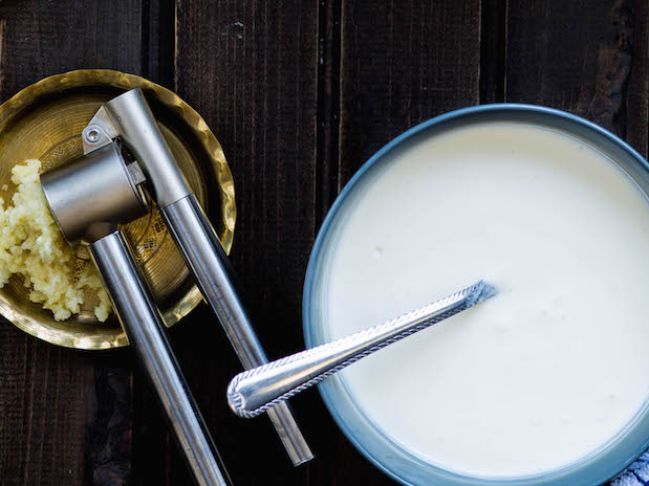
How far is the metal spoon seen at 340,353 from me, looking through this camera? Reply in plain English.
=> Along the camera's viewing axis, the metal spoon seen at 340,353 is 494 millimetres out.
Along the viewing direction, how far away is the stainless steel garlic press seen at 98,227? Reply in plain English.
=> From where the picture was taken, the stainless steel garlic press seen at 98,227 is about 545 millimetres away.
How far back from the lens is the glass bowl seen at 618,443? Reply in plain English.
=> Along the camera's viewing axis, the glass bowl seen at 618,443 is 546 millimetres out.
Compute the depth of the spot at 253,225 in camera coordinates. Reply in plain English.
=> The z-distance from the camera to the spot at 253,225 is 593 millimetres.
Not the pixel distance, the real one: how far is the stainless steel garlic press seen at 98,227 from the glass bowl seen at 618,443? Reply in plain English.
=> The vector from the stainless steel garlic press seen at 98,227 to the glass bowl seen at 618,443 has a length of 242 millimetres.
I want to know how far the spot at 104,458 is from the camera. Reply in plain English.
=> The spot at 104,458 lies at roughly 595 millimetres from the camera.
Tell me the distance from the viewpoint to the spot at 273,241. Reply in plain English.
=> The camera depth at the spot at 273,241 is 593 millimetres.
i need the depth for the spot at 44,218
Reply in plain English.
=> The spot at 44,218 sits 548 millimetres from the camera.
